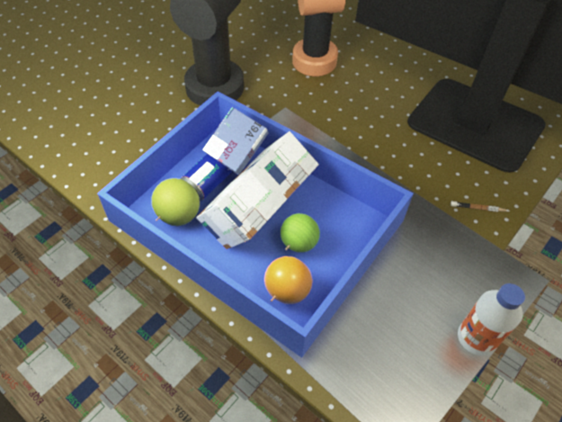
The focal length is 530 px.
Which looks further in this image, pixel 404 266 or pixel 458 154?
pixel 458 154

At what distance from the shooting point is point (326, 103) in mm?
1079

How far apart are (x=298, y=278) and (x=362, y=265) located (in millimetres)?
104

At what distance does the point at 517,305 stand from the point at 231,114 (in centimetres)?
51.7

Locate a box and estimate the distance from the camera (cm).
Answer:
[236,140], 88.8 cm

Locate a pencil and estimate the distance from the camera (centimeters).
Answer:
[477,206], 92.4 centimeters

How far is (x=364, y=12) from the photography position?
40.29 inches

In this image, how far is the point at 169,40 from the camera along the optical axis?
119.2 cm

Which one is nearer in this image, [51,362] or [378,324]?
[378,324]

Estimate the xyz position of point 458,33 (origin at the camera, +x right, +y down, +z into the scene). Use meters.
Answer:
(0.305, -0.306, 0.943)

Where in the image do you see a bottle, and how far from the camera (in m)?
(492, 319), 0.700 m

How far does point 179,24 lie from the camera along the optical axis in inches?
36.91

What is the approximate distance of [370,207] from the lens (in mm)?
921

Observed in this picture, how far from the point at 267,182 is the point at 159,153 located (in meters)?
0.213

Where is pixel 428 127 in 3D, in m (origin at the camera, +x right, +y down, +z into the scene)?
(0.279, -0.159, 1.031)

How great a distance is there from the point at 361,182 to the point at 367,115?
222 mm

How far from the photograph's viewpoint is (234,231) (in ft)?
2.619

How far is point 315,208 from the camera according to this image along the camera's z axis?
3.009ft

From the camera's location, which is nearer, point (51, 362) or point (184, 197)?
point (184, 197)

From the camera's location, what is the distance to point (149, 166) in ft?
2.953
